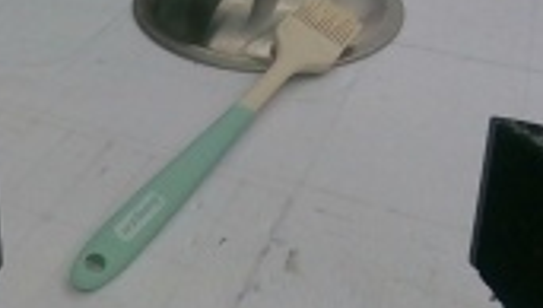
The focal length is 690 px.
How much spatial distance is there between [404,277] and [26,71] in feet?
0.647

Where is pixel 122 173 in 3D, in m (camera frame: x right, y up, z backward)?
(-0.059, -0.007, -0.265)

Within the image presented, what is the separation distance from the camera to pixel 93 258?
0.751ft

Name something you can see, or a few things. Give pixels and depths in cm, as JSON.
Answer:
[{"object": "handle", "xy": [169, 201], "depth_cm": 25.3}]

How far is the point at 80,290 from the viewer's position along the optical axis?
0.218 m

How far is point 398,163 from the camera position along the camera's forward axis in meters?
0.282

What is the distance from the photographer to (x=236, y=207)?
25.5 cm

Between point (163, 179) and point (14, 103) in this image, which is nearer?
point (163, 179)

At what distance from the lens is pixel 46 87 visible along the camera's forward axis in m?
0.308

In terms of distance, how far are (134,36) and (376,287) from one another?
0.617 ft

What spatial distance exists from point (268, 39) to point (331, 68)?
0.035m

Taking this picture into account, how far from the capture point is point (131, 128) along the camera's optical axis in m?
0.288

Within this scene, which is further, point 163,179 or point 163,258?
point 163,179

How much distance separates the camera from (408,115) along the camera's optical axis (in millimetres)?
309

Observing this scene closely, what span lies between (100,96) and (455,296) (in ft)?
0.555

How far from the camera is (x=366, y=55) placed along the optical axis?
0.343 m

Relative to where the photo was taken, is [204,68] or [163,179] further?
[204,68]

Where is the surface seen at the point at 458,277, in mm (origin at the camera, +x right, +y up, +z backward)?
(59, -40, -237)
